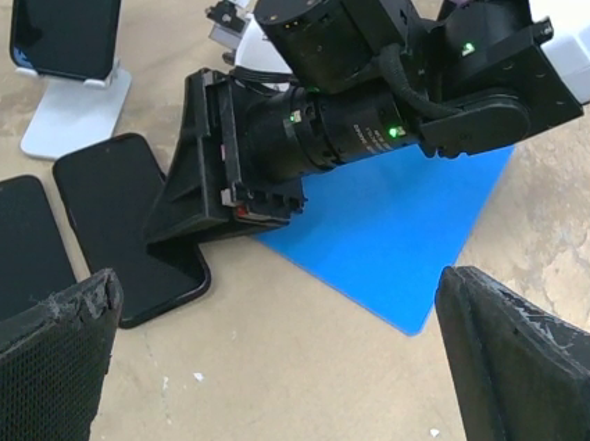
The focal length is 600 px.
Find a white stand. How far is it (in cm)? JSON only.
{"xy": [78, 111], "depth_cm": 50.4}
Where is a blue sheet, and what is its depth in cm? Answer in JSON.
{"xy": [376, 236], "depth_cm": 49.2}
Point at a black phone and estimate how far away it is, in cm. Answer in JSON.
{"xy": [107, 175], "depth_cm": 46.8}
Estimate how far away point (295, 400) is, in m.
0.401
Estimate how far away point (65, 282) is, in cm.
41.3
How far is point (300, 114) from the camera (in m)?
0.361
